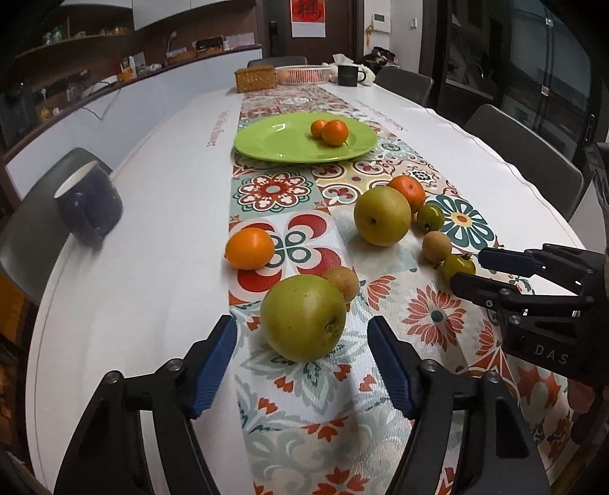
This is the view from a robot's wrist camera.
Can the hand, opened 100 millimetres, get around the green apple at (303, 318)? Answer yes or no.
yes
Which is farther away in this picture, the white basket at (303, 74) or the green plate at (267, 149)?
the white basket
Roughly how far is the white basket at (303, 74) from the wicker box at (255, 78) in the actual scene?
about 198 millimetres
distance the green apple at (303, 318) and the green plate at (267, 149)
about 283 millimetres
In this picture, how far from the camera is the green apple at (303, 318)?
about 111 millimetres
